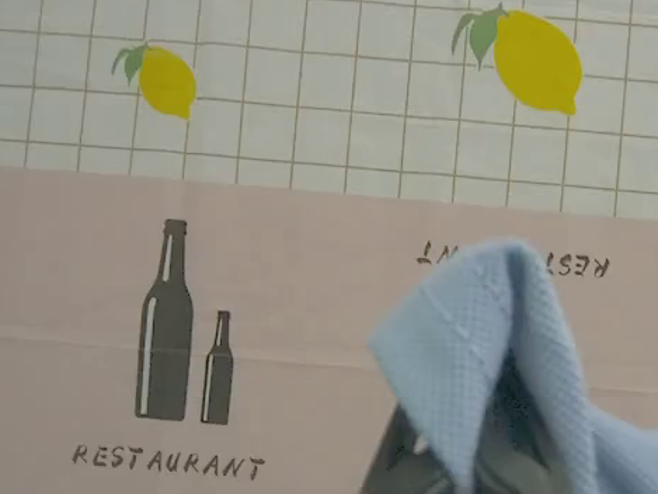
### Checking: how far is pixel (17, 329) from my camera right now, in meters?
0.668 m from the camera.

### Looking at this photo, what's the depth of pixel (244, 291), in meters?
Around 0.636 m.

### What is the distance between the camera and pixel (288, 96), in meters?
Looks like 0.649 m.

### Distance from camera to pixel (511, 62): does it exceed 1 m?
nope

### So how far away from us is pixel (169, 180) in this picture, in meters?
Approximately 0.658 m.

### What's the distance from my viewpoint to pixel (314, 258), in meters?
I'd say 0.629 m.

